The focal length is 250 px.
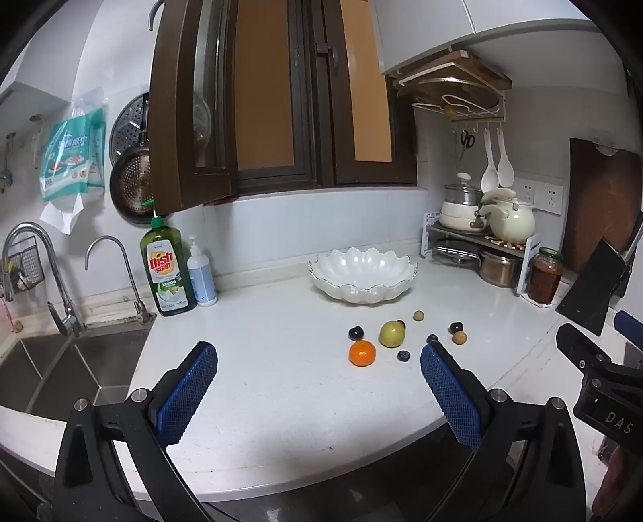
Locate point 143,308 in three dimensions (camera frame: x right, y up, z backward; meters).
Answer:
(-0.472, -0.097, -0.539)

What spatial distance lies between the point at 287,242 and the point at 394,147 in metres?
0.538

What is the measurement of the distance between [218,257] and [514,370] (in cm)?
75.9

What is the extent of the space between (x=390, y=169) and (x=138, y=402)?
0.938m

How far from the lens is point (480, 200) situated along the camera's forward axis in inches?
25.49

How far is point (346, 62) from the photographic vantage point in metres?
0.626

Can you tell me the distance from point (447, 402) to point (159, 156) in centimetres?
45.7

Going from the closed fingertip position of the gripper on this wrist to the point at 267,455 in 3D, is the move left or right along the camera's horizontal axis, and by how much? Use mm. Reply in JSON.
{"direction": "left", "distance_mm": 63}

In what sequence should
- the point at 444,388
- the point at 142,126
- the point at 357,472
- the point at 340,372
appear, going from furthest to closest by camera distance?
the point at 142,126 → the point at 340,372 → the point at 357,472 → the point at 444,388

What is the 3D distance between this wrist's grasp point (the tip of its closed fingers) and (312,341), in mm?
344

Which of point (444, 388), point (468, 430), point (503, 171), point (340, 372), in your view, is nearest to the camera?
point (468, 430)

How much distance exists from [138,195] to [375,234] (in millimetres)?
742

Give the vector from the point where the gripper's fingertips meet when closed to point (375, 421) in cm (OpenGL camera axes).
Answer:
(7.6, -16.5, -15.1)

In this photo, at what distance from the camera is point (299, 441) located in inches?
10.24

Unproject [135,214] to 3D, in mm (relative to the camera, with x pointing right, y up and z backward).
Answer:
(-482, 154, -508)

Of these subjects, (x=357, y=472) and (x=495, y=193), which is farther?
(x=495, y=193)

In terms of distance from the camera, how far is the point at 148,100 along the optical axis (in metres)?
0.420

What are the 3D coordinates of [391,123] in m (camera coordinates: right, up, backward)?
(0.274, 0.559, -0.778)

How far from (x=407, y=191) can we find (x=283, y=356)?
696 mm

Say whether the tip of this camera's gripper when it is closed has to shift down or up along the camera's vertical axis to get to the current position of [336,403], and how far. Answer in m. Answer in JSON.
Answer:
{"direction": "down", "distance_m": 0.153}

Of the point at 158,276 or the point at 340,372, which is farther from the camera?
the point at 158,276

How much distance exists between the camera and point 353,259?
0.752m

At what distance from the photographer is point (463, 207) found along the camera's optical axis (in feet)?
2.178

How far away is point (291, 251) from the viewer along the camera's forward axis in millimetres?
741

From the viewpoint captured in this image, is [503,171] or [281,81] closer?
[503,171]

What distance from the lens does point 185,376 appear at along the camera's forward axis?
0.082 m

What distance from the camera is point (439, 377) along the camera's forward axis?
0.302 feet
